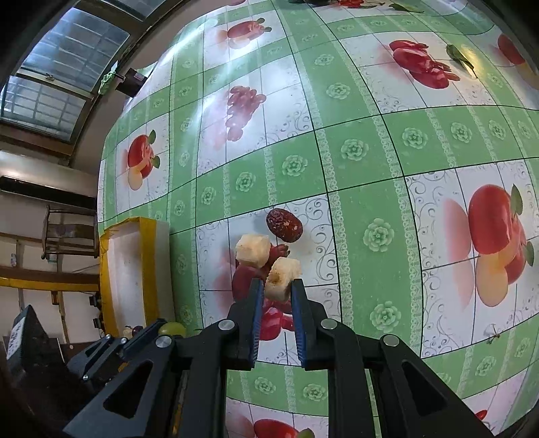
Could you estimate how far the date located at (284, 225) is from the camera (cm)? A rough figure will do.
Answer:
That's 15 cm.
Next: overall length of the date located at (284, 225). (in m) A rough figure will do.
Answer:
around 0.03 m
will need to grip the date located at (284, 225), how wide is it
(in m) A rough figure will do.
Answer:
roughly 0.02 m
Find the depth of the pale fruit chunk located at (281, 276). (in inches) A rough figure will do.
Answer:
5 in.
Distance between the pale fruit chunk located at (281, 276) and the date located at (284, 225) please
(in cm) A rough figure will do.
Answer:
roughly 4 cm
